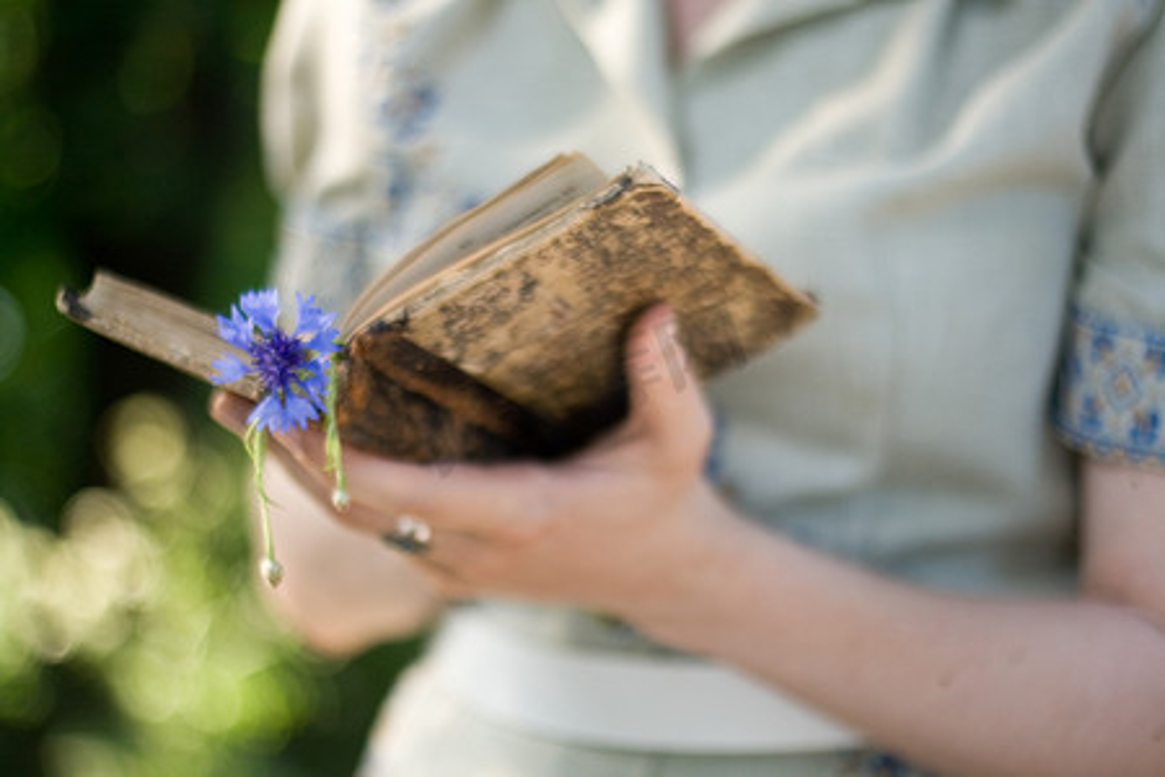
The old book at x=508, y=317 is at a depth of 52.3cm.
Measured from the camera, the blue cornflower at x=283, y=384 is 48.0cm away.
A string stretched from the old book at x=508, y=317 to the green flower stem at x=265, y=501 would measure 10.1cm.
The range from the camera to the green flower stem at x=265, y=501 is 46.4cm.
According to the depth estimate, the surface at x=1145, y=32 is 58.5cm from the camera.
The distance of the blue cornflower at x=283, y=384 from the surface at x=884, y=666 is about 25.3cm.
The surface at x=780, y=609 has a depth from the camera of 61.2cm.
